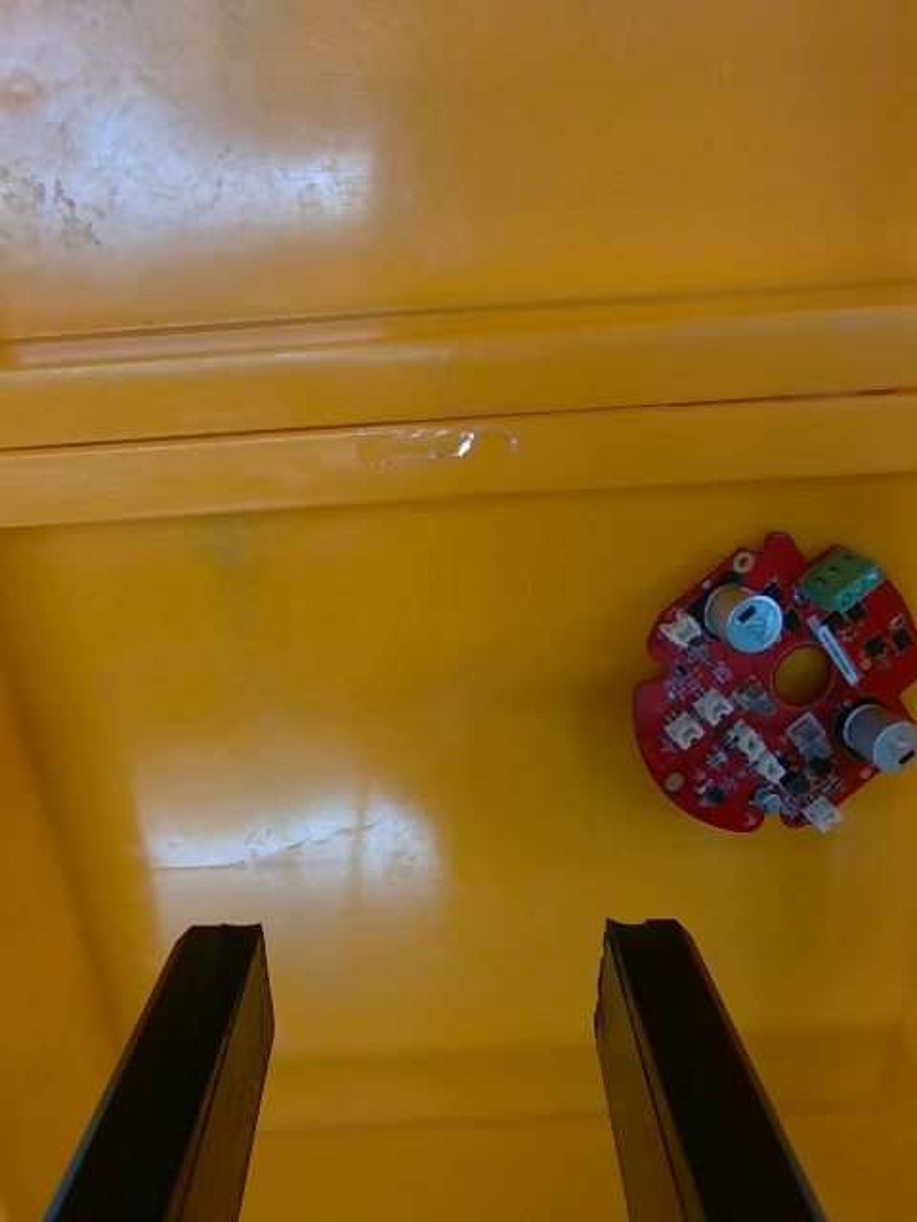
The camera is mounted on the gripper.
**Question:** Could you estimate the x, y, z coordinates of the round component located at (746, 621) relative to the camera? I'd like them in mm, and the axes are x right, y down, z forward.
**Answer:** 83, 8, 203

